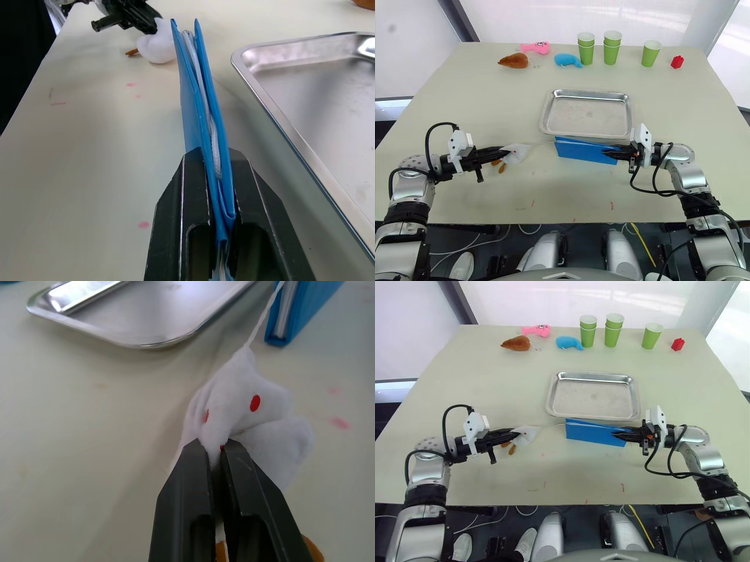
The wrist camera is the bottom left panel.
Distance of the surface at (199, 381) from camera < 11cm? No
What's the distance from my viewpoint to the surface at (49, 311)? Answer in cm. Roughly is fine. The camera is 26cm from the surface at (49, 311).
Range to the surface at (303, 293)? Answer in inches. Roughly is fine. Estimated at 7in.
